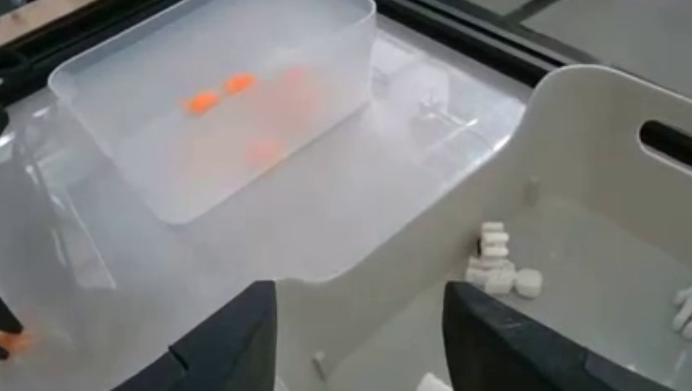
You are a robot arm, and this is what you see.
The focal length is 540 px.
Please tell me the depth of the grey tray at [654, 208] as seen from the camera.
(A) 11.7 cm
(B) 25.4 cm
(B)
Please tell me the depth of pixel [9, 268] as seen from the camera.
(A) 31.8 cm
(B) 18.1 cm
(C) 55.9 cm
(A)
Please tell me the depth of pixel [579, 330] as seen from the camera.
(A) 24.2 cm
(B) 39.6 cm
(A)
